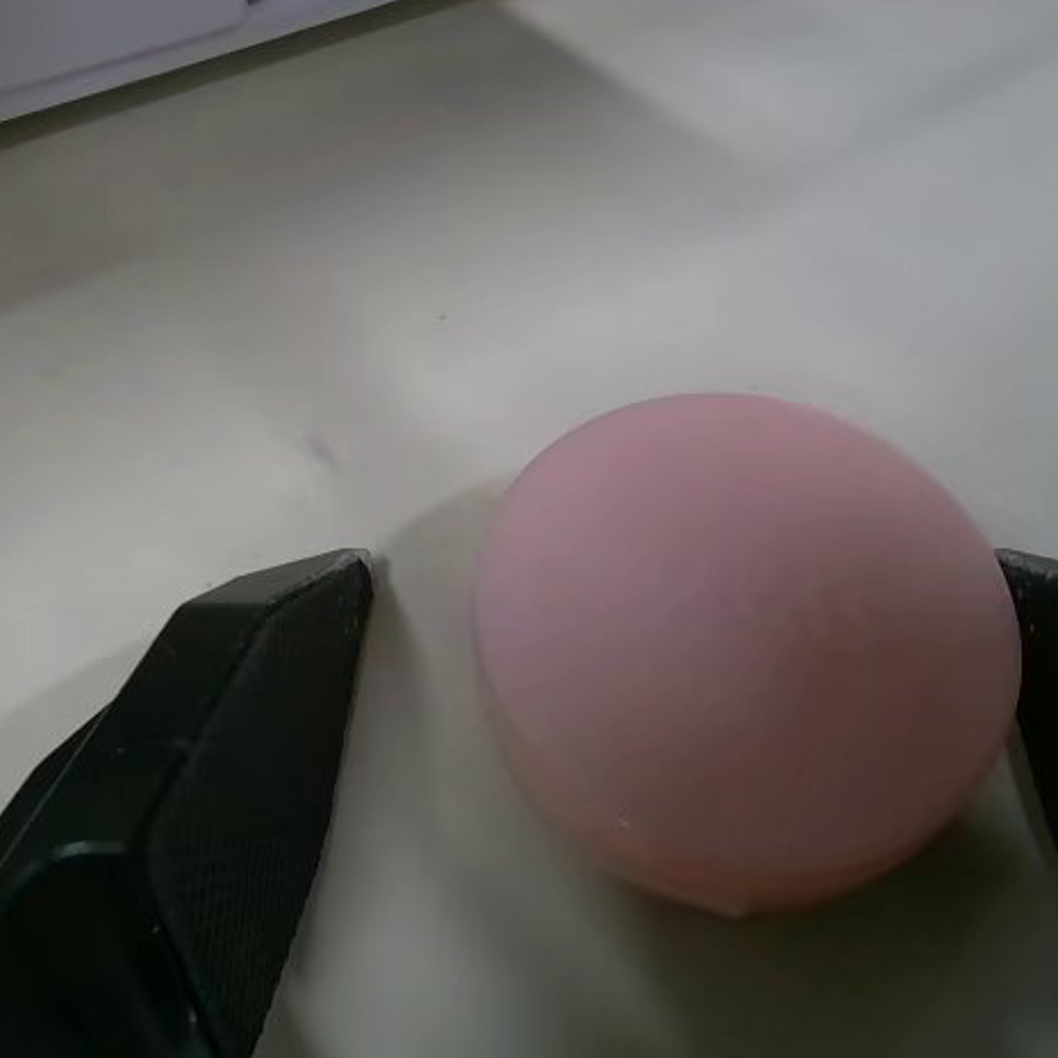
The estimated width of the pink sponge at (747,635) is 0.054 m.
